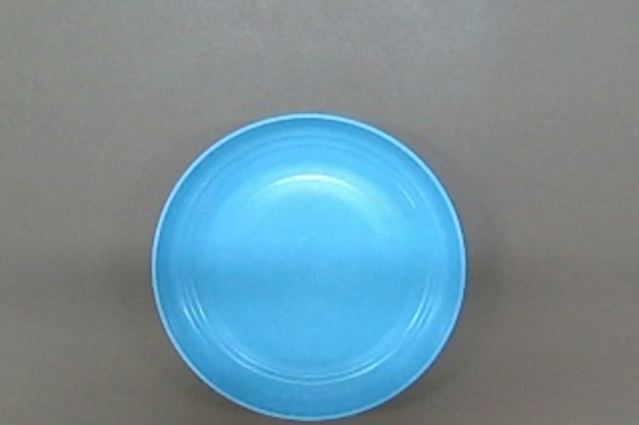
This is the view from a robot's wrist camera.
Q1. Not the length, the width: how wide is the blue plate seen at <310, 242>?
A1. 7.7 in

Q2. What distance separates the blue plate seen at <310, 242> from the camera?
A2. 19.9 in

